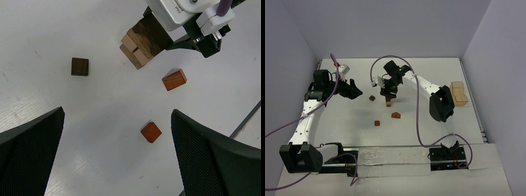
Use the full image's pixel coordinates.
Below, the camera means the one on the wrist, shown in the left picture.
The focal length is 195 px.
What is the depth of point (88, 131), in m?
0.351
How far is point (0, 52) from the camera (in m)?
0.325
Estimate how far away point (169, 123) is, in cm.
40.9
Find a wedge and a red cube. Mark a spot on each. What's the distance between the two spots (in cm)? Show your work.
Wedge: at (174, 79), depth ≈ 40.9 cm
Red cube: at (150, 131), depth ≈ 37.7 cm
Gap in the image plane ≈ 11.5 cm
Depth gap = 40.9 - 37.7 = 3.2 cm
Distance = √(gap in the image plane² + depth gap²) = √(11.5² + 3.2²) = 11.9 cm
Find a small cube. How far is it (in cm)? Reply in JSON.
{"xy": [79, 67], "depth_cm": 35.1}
